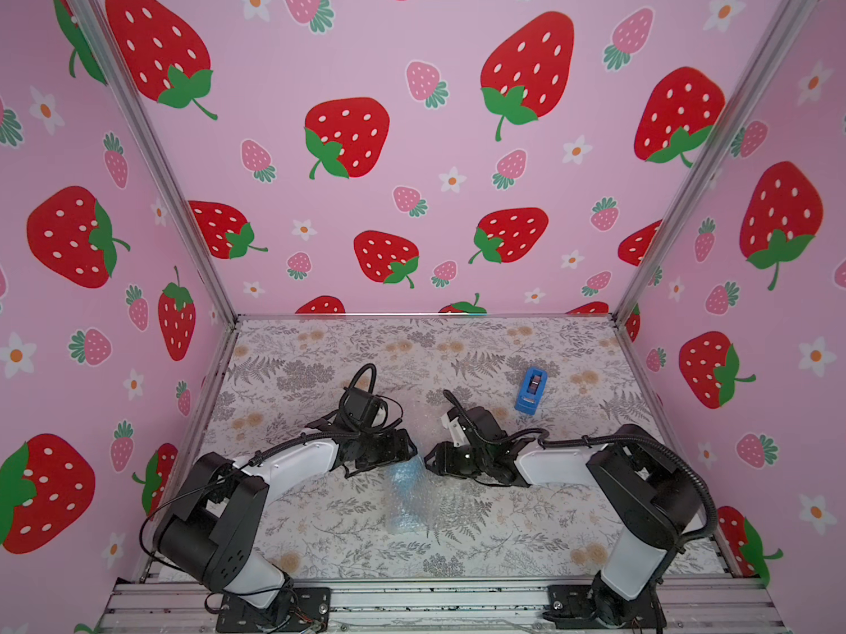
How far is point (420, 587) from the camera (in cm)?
78.6
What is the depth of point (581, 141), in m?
0.891
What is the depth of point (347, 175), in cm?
94.7
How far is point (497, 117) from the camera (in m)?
0.850
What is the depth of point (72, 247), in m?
0.681
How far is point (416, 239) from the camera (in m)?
1.082
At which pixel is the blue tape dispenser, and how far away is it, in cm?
(532, 390), 102.8 cm
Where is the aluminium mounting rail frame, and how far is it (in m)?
(156, 612), 0.763 m
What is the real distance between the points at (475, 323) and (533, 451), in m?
0.625
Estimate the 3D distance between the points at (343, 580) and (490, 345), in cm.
70.1
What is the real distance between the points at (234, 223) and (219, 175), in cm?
12.5
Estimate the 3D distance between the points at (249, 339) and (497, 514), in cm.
81.7
